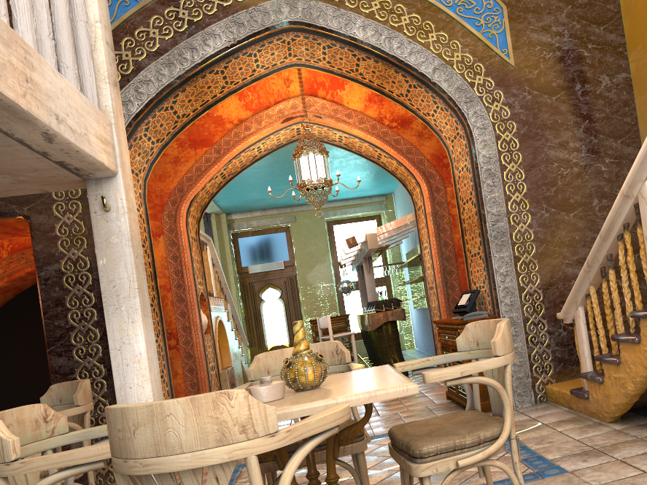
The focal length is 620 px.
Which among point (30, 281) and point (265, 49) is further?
point (30, 281)

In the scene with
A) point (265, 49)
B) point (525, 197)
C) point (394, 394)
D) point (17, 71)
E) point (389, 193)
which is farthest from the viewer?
point (389, 193)

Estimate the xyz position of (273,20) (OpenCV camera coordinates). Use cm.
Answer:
(-50, -224, 676)

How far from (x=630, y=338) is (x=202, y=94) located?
17.4 ft

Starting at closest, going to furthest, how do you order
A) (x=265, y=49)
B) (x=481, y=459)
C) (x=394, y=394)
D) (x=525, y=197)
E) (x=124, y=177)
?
1. (x=394, y=394)
2. (x=481, y=459)
3. (x=124, y=177)
4. (x=525, y=197)
5. (x=265, y=49)

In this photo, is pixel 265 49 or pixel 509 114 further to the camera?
pixel 265 49

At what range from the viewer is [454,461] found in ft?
9.20

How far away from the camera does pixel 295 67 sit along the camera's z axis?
314 inches

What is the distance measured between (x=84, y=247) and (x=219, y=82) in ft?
7.43

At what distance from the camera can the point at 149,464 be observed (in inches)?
79.2

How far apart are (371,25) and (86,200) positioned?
10.8 ft

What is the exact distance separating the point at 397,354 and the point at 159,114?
6.07m

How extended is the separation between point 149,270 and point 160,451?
5592 mm

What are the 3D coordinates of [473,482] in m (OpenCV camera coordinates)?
(1.06, 1.69, 4.18)

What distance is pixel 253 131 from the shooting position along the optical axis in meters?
9.97

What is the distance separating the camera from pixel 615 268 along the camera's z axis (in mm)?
6585

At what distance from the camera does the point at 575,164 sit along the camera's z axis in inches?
265

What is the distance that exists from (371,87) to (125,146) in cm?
388

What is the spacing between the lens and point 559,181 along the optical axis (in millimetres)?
6699

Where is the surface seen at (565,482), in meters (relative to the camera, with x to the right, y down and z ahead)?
(1.57, 1.56, 3.73)

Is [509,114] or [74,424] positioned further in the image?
[509,114]

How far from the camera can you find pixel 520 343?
6.39 m

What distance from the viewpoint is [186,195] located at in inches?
386
